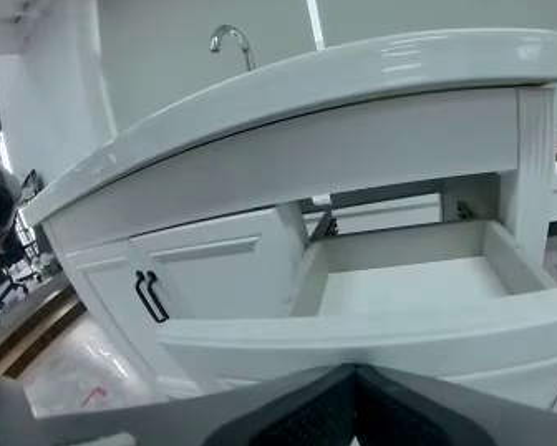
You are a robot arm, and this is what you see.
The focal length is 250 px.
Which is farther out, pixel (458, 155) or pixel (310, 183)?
pixel (310, 183)
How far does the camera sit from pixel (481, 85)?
18.2 centimeters
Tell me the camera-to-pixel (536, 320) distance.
7.2 centimeters
